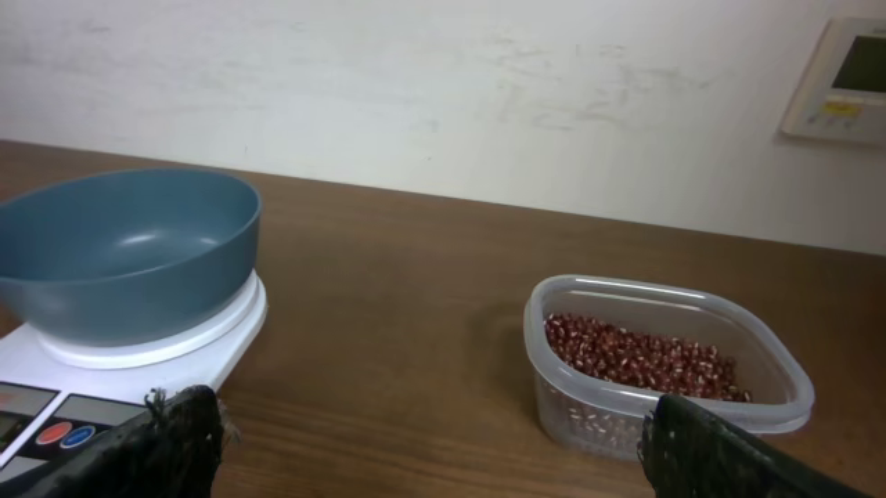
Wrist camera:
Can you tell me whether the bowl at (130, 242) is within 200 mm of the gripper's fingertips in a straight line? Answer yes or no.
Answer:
No
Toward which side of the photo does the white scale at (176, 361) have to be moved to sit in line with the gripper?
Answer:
Right
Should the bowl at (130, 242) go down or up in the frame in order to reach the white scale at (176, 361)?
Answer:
Down
